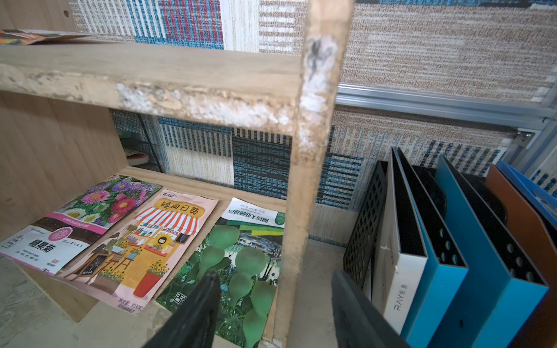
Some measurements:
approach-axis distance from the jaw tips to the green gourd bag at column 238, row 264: 11 centimetres
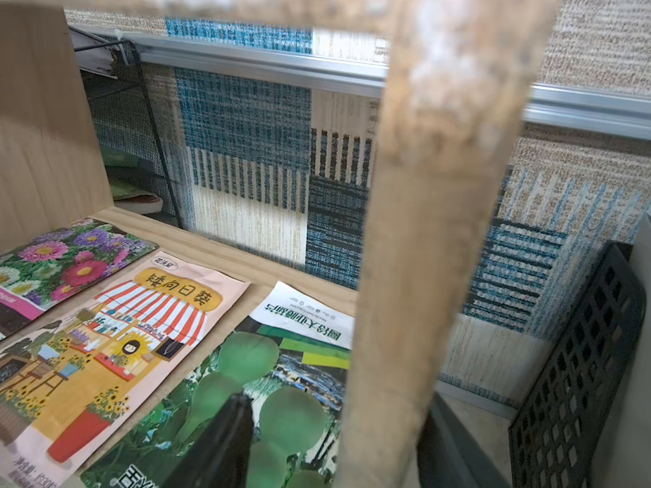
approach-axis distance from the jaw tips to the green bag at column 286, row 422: 7 centimetres
